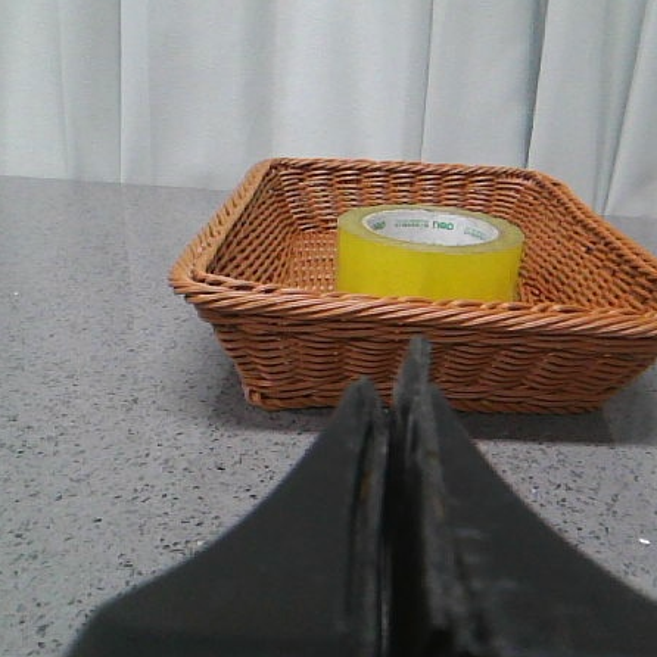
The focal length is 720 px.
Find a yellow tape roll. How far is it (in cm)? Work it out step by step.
Position in the image: (399, 249)
Endpoints: (339, 245), (519, 259)
Size in the image = √((519 − 339)² + (259 − 245)²) = 181 px
Physical size ≈ 10.3 cm
Distance = focal length × physical size / size in the image = 720 × 10.3 / 181 = 41.0 cm
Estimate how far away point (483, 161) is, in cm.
78.0
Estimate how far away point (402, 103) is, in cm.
75.5
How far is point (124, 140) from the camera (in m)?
0.758
